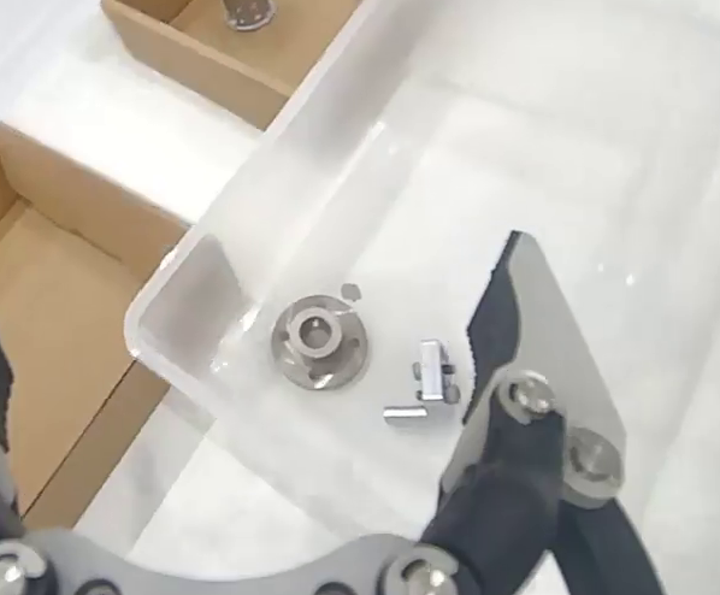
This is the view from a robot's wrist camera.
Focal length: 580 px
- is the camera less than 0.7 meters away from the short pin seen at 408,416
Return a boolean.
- True
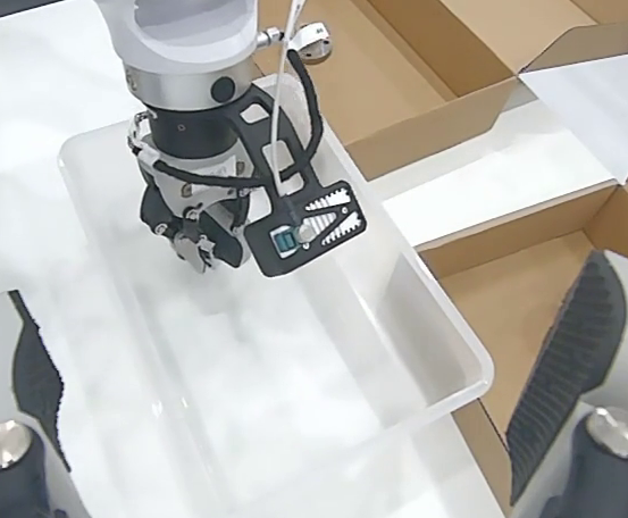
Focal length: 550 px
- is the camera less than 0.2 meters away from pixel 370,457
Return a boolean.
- False
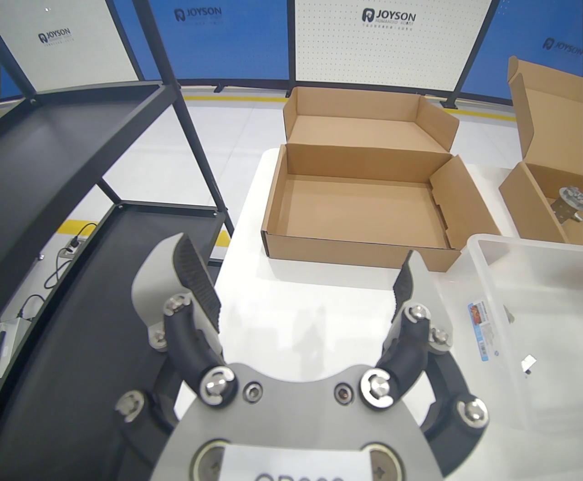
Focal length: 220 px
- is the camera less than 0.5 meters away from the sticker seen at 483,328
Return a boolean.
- True
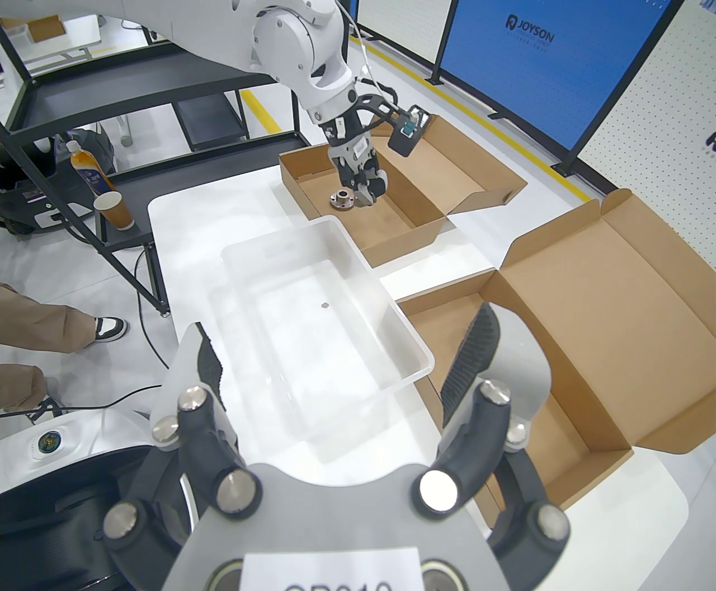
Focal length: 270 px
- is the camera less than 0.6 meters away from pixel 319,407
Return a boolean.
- True
